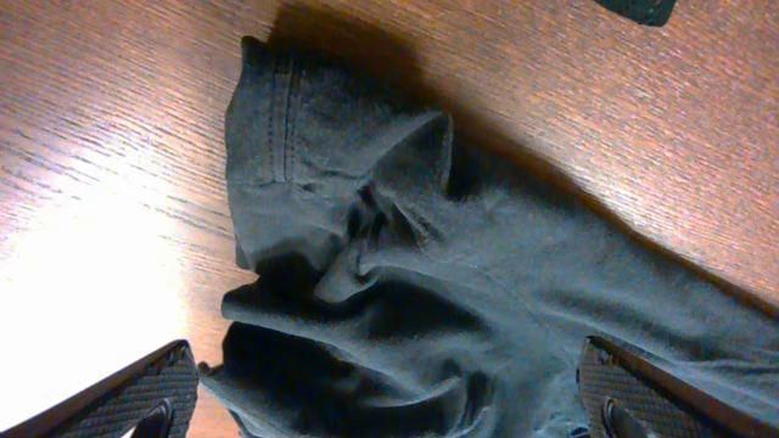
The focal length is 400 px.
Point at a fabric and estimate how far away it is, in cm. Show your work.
Location: (444, 273)
Edge pixels: (236, 236), (703, 279)
Apparent size = √((703 − 236)² + (279 − 236)²) = 469 px
Actual size ≈ 22.1 cm
Distance from the camera = focal length × actual size / apparent size = 400 × 22.1 / 469 = 18.8 cm
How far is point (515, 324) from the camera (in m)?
0.209
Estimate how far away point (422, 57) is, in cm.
13.3
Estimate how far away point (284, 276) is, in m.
0.182
